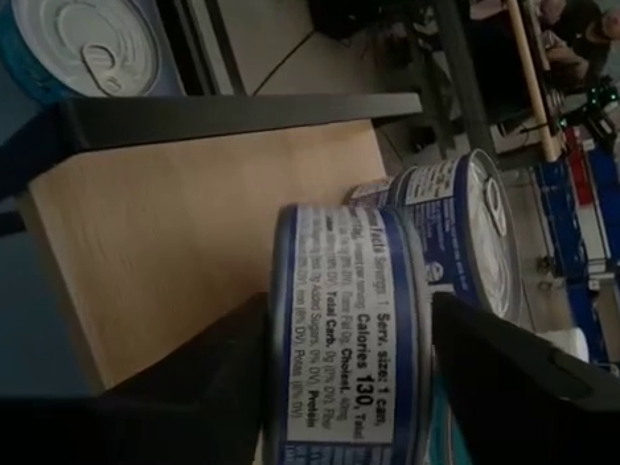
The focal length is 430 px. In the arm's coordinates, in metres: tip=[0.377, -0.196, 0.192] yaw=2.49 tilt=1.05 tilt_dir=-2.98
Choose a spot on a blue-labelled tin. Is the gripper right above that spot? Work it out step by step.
Blue-labelled tin: at (347, 341)
Spot straight below the gripper: (46, 346)
Offset right in the image ≈ -0.021 m, after correcting for the viewing angle (in raw pixels, the point is right of the landing spot)
Offset up in the image ≈ -0.010 m
Image right, in the arm's axes = (cos(yaw), sin(yaw)) = (cos(2.49), sin(2.49)) = (-0.795, 0.606)
Image up, in the arm's axes = (-sin(yaw), cos(yaw)) = (-0.606, -0.795)
Move = offset right × image right + offset up × image up = -0.021 × (-0.795, 0.606) + (-0.010) × (-0.606, -0.795) = (0.023, -0.005) m
New position = tip + move = (0.377, -0.196) + (0.023, -0.005) = (0.400, -0.201) m
Distance to move = √(0.023² + (-0.005)²) = 0.024 m
Lined up (within 0.02 m)? 0.024 ≥ 0.02, so no
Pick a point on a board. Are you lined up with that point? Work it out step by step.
Board: at (189, 222)
Spot straight below the gripper: (46, 346)
Offset right in the image ≈ -0.015 m, after correcting for the viewing angle (in raw pixels, the point is right of the landing spot)
Offset up in the image ≈ 0.033 m
Image right, in the arm's axes = (cos(yaw), sin(yaw)) = (cos(2.49), sin(2.49)) = (-0.795, 0.606)
Image up, in the arm's axes = (-sin(yaw), cos(yaw)) = (-0.606, -0.795)
Move = offset right × image right + offset up × image up = -0.015 × (-0.795, 0.606) + 0.033 × (-0.606, -0.795) = (-0.008, -0.035) m
New position = tip + move = (0.377, -0.196) + (-0.008, -0.035) = (0.369, -0.231) m
Distance to move = √((-0.008)² + (-0.035)²) = 0.036 m
Lined up (within 0.02 m)? 0.036 ≥ 0.02, so no
